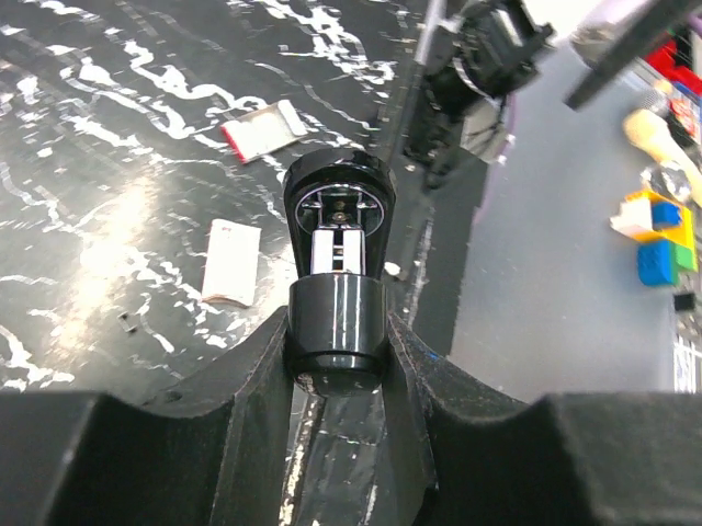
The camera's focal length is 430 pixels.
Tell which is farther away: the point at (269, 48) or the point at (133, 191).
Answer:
The point at (269, 48)
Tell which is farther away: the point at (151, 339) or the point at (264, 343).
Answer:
The point at (151, 339)
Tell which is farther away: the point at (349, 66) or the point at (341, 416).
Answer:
The point at (349, 66)
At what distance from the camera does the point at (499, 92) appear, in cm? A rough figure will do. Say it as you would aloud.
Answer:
Forty-three centimetres
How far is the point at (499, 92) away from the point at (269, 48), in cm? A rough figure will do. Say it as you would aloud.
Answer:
Twenty-three centimetres
